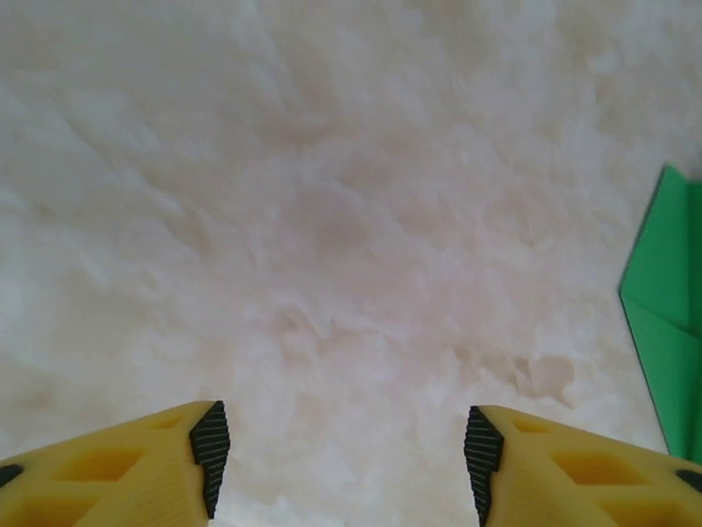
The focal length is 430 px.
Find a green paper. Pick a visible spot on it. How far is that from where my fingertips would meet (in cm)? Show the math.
Where the fingertips would meet: pixel (347, 424), depth: about 9.4 cm
Green paper: pixel (661, 282), depth: about 26.6 cm
Ahead = object depth - fingertip depth = 26.6 - 9.4 = 17.2 cm
Right of the fingertips: about 19.8 cm
Down from the fingertips: about -2.5 cm
Distance = sqrt(ahead^2 + right^2 + down^2) = sqrt(17.2^2 + 19.8^2 + (-2.5)^2) = 26.3 cm
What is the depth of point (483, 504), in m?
0.087
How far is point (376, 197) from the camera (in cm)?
23.2
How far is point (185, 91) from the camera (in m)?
0.215
